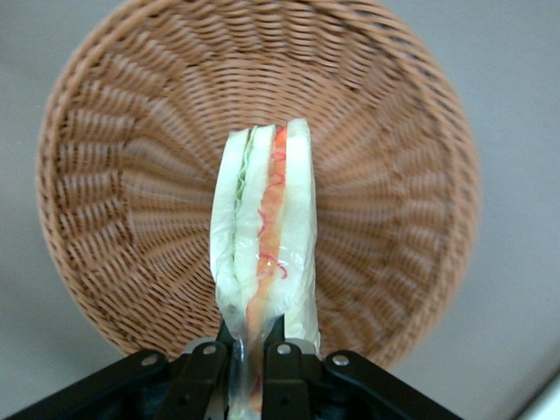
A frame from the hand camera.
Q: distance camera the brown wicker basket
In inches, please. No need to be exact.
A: 10 inches
